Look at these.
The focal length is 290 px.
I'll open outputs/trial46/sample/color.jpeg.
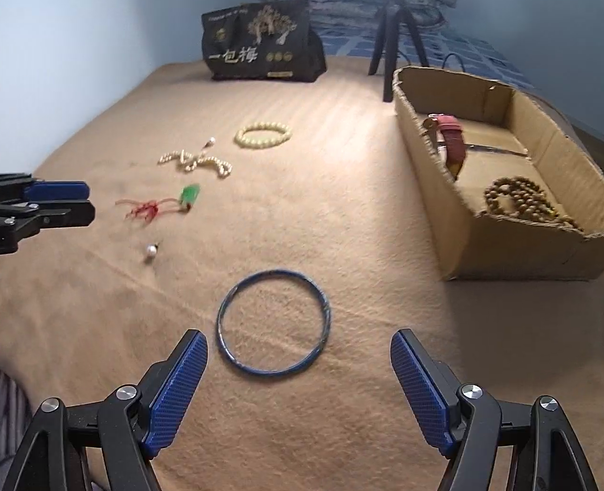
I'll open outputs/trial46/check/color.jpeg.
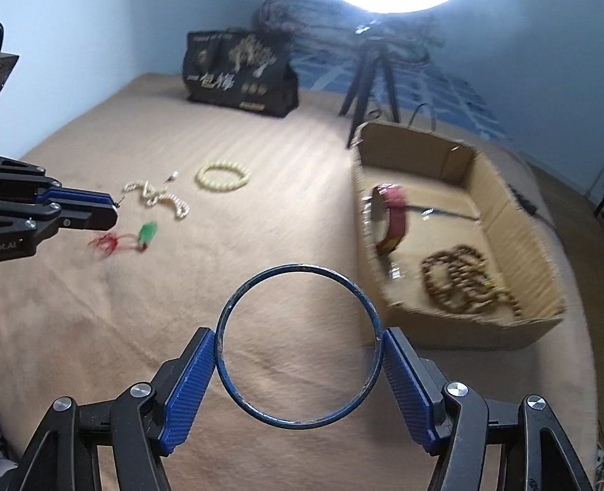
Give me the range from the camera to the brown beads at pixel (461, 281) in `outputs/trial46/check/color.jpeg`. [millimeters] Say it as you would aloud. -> two hundred seventeen millimetres
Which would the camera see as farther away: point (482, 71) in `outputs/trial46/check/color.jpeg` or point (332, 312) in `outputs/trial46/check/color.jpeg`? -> point (482, 71) in `outputs/trial46/check/color.jpeg`
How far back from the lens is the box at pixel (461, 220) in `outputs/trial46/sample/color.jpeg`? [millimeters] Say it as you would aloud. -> one hundred thirty-six millimetres
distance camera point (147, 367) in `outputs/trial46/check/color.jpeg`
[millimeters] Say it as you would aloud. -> one hundred seventy-two millimetres
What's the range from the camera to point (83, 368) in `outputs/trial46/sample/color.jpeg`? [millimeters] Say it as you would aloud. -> one hundred fifty-one millimetres
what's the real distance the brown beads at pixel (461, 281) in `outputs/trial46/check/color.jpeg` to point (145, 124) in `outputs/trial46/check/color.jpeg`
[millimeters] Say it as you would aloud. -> five hundred eighteen millimetres
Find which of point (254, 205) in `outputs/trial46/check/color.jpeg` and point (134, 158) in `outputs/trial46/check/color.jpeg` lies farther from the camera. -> point (134, 158) in `outputs/trial46/check/color.jpeg`
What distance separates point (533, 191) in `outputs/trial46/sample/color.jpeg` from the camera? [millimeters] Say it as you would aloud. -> one hundred ninety-three millimetres
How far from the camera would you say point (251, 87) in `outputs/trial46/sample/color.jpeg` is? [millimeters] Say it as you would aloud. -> four hundred thirty-five millimetres
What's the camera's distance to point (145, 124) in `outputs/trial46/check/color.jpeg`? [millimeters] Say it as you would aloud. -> four hundred twenty-seven millimetres
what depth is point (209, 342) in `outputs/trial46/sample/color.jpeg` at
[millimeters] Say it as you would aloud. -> one hundred sixty-two millimetres
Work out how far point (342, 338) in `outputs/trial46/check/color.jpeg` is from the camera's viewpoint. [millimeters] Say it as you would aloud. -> two hundred four millimetres
